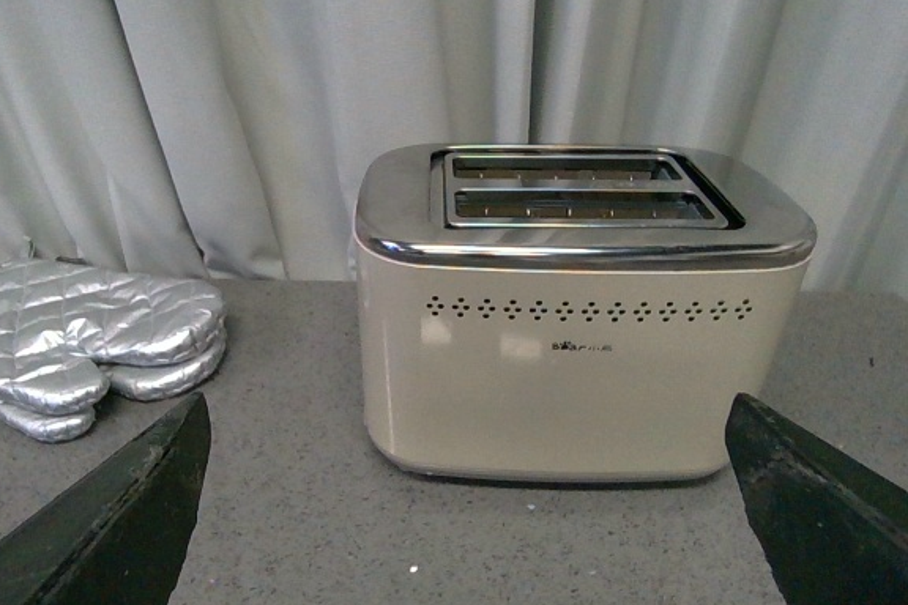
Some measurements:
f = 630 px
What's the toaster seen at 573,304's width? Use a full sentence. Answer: Edge to edge, the toaster seen at 573,304 spans 0.235 m.
